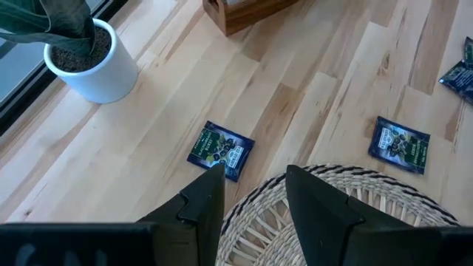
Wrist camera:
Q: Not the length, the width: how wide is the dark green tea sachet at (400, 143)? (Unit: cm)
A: Looks like 8 cm.
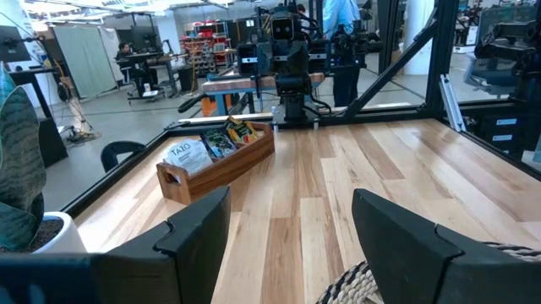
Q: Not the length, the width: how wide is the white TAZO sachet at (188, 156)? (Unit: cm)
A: Looks like 6 cm.
